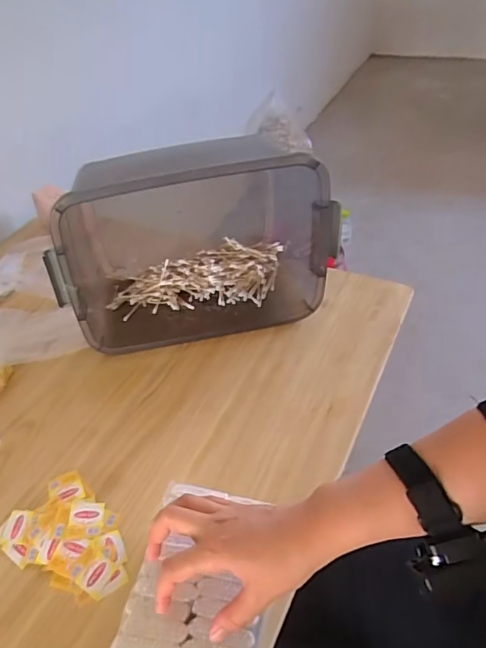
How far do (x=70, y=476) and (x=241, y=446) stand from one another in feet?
0.716

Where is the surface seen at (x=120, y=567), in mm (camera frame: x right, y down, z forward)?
(-132, 263, 501)

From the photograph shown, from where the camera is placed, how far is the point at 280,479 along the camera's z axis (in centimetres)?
57.8

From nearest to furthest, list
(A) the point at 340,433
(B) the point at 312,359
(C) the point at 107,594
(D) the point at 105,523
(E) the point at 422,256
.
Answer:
(C) the point at 107,594, (D) the point at 105,523, (A) the point at 340,433, (B) the point at 312,359, (E) the point at 422,256

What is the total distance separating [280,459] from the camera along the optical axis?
0.605 metres

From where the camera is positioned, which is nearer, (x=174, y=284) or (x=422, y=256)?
(x=174, y=284)

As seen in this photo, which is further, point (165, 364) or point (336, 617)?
point (165, 364)

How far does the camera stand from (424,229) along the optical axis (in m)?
2.082

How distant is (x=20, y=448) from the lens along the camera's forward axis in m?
0.600

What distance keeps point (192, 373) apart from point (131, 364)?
0.097m

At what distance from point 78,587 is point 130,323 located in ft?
1.357

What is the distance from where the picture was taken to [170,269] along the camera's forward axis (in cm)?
84.8

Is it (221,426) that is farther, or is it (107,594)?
(221,426)

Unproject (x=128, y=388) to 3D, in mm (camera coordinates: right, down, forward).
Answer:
(-171, 98, 702)

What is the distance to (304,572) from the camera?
1.191ft

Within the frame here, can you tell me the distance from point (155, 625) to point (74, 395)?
36.5 cm

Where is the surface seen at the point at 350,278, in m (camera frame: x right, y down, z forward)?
(0.174, -0.070, 0.869)

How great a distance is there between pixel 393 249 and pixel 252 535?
1784 mm

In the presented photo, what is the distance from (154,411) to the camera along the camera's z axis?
0.671 meters

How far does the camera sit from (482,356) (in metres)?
1.552

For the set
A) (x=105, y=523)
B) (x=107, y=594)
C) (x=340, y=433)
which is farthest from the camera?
(x=340, y=433)

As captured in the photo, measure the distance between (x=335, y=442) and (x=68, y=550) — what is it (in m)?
0.340

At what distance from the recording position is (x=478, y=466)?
34.9 centimetres
